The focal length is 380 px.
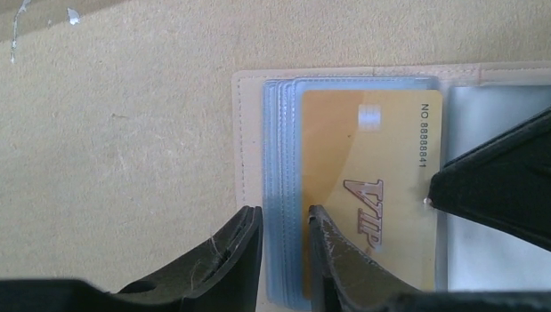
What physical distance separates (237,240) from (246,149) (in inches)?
2.59

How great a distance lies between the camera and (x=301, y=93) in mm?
150

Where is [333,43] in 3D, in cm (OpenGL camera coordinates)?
(2.4, 4.7, -15.7)

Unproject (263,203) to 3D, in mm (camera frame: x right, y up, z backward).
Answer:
(-5, -20, -164)

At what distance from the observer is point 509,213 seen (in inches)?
4.51

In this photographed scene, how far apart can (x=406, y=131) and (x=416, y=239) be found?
0.143ft

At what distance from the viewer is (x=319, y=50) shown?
0.520 feet

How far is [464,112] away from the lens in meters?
0.15

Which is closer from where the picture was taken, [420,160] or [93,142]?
[420,160]

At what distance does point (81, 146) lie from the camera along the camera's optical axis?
0.17m

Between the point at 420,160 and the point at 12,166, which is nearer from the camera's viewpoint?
the point at 420,160

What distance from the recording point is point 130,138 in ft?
0.56

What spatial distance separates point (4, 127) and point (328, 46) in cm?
14.7

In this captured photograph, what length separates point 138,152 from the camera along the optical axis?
0.17 m

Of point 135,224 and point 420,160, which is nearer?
point 420,160

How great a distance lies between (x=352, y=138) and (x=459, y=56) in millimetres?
58

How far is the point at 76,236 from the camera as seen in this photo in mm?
179

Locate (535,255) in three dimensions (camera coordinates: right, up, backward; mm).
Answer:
(107, -41, -150)

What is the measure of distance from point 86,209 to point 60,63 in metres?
0.07

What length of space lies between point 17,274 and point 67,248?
2.8 centimetres

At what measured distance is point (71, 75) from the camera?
0.17m
